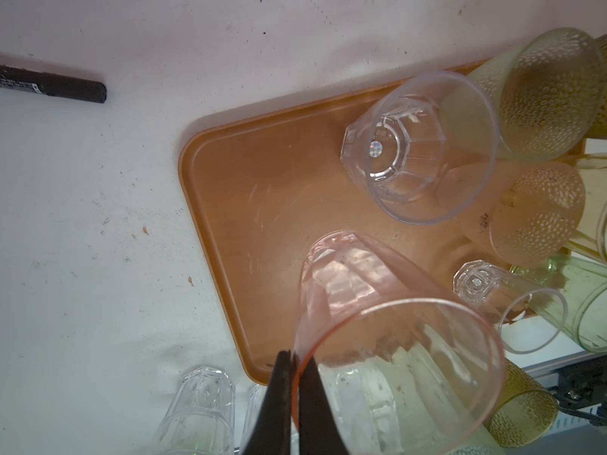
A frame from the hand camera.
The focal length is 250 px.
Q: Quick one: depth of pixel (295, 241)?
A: 25.6cm
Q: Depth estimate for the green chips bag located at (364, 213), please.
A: I don't see the green chips bag anywhere in the frame.
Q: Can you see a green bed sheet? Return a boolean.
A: false
